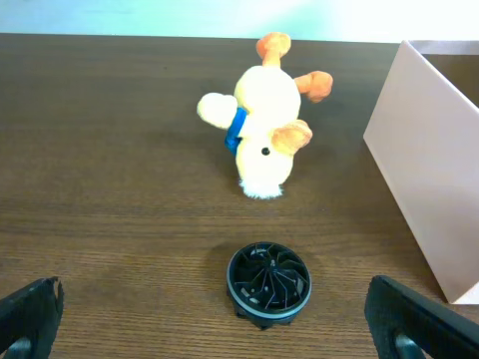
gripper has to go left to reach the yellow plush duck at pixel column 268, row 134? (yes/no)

No.

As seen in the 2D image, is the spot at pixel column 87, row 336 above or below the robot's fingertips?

Below.

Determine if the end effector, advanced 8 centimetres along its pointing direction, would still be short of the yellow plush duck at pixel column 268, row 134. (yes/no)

Yes.

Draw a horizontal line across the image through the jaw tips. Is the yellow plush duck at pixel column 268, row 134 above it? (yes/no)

Yes.

